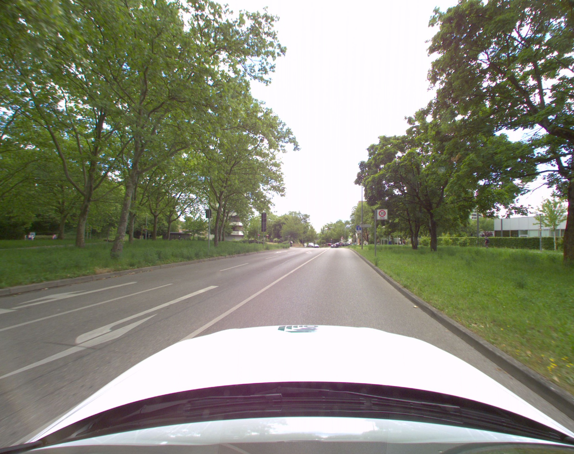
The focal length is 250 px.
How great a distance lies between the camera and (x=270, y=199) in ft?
71.7

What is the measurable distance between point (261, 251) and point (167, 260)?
1195 cm

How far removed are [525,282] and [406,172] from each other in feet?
44.6

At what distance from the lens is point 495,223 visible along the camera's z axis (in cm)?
5643

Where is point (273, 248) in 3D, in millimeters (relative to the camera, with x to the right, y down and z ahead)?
(-1525, 2446, 28848)

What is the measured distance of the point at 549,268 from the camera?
8.21 m

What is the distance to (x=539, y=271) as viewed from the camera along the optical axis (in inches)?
295

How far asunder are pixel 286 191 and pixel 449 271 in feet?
59.6

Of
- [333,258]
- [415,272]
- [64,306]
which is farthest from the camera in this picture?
[333,258]

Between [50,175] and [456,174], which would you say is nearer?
[456,174]

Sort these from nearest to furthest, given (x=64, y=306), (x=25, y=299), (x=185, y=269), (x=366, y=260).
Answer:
1. (x=64, y=306)
2. (x=25, y=299)
3. (x=185, y=269)
4. (x=366, y=260)

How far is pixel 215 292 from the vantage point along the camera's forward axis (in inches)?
264

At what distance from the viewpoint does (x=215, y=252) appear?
17.2 meters

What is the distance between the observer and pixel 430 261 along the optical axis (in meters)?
11.2

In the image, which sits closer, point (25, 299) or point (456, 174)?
point (25, 299)

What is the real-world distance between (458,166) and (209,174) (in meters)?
10.8

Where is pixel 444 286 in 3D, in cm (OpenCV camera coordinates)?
(395, 147, 602)

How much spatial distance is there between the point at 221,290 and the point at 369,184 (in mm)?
13885

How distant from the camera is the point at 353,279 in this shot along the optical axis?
27.2 feet

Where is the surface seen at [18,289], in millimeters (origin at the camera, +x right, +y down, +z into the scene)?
(-6979, 1611, 6635)

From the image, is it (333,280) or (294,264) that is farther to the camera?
(294,264)

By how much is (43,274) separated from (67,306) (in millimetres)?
3579

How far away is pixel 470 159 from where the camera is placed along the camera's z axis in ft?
27.7
